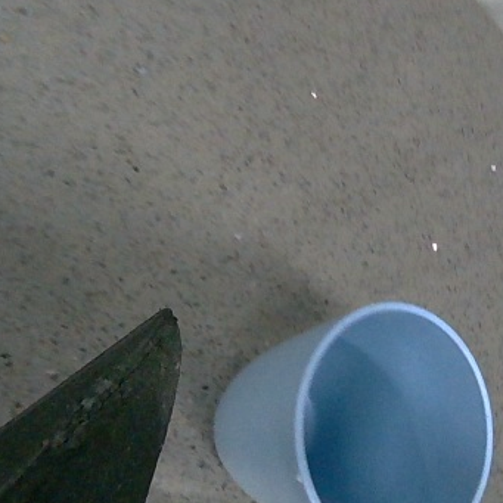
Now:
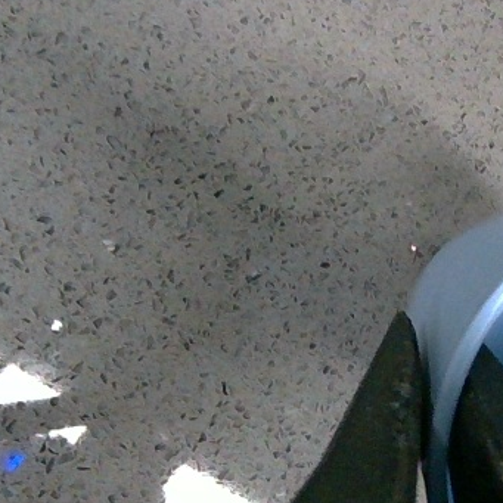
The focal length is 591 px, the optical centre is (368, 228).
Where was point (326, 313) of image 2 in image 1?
[205, 422]
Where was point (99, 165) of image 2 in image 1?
[50, 317]
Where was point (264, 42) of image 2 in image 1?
[171, 233]
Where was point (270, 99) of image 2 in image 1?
[173, 272]
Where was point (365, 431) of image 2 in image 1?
on the gripper
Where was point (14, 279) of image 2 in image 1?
out of view
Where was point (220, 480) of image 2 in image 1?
out of view
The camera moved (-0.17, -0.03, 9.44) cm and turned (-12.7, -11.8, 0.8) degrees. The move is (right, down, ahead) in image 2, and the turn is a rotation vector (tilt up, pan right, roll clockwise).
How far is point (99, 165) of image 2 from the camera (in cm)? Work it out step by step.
In image 1: (50, 317)
Lens distortion: small
Corrected for the turn = (50, 317) rotated by (12.7, 11.8, -0.8) degrees = (196, 186)
Shift in x = 196 − 99 = 97 px
Pixels from centre = 196 − 368 = -172 px
Depth = (focal length × move right − pixels from centre × move ahead) ÷ shift = (591 × (-0.17) − (-172) × 9.44) ÷ 97 = (-100.47 − (-1623.68)) ÷ 97 = 1523.21 ÷ 97 = 15.7 cm
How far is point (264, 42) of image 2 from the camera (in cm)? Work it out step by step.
In image 1: (171, 233)
Lens distortion: small
Corrected for the turn = (171, 233) rotated by (12.7, 11.8, -0.8) degrees = (296, 104)
Shift in y = 104 − 42 = 62 px
Pixels from centre = 104 − 228 = -124 px
Depth = (focal length × move down − pixels from centre × move ahead) ÷ shift = (591 × (-0.03) − (-124) × 9.44) ÷ 62 = (-17.73 − (-1170.56)) ÷ 62 = 1152.83 ÷ 62 = 18.6 cm
